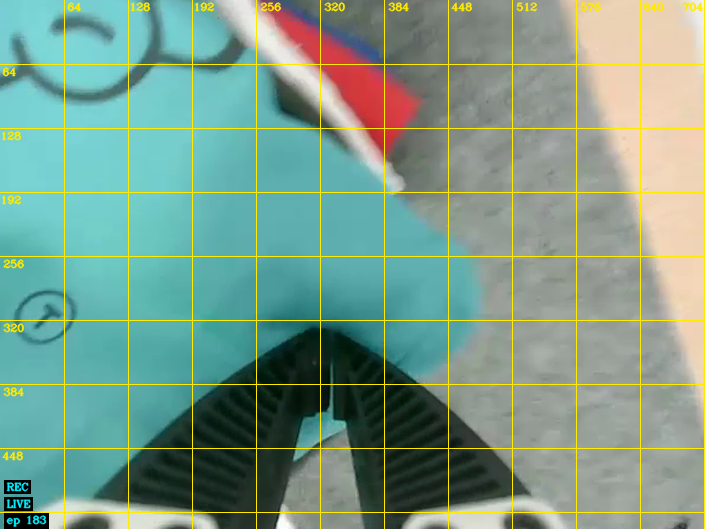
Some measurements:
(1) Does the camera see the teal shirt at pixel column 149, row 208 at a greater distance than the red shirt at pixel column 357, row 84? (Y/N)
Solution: N
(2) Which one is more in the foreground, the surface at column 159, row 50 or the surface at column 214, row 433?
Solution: That's the surface at column 214, row 433.
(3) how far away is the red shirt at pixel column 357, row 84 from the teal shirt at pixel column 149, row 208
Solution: Around 71mm, point to point.
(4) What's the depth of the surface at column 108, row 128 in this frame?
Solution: Roughly 122mm.
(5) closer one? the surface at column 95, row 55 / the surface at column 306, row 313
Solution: That's the surface at column 95, row 55.
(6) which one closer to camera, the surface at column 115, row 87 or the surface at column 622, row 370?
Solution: I'd say the surface at column 115, row 87.
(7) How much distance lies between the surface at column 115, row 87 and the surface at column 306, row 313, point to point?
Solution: They're about 70mm apart.
